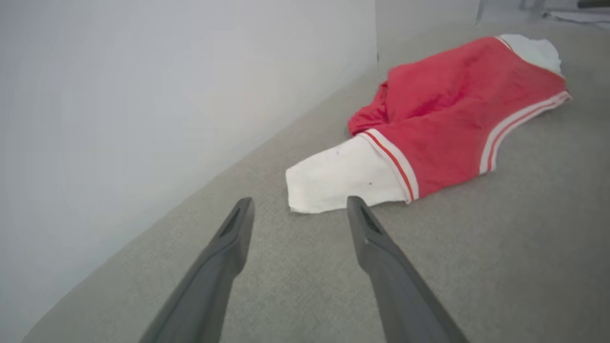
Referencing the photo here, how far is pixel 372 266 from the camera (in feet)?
0.241

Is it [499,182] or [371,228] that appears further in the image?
[499,182]

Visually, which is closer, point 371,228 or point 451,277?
point 371,228

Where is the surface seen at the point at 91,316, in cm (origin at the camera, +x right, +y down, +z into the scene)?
(-23.8, 17.4, 24.8)

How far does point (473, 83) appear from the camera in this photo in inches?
10.91

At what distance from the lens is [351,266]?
202mm

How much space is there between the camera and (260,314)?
0.199 meters

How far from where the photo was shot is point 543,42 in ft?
1.003

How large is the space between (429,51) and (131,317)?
53.1 cm

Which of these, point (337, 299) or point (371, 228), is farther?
point (337, 299)

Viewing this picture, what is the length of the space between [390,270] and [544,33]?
485 mm

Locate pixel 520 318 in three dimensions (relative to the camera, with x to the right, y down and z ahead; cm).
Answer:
(15.6, 11.2, 15.6)

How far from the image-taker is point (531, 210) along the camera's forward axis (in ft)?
0.636

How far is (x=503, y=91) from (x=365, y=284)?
262mm

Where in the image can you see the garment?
(453, 114)

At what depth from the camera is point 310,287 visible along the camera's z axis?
0.661 ft

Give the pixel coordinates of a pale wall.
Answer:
(167, 95)

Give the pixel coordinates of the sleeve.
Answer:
(338, 178)

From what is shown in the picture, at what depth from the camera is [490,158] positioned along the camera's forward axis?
22.8 cm

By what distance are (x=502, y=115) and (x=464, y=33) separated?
210mm
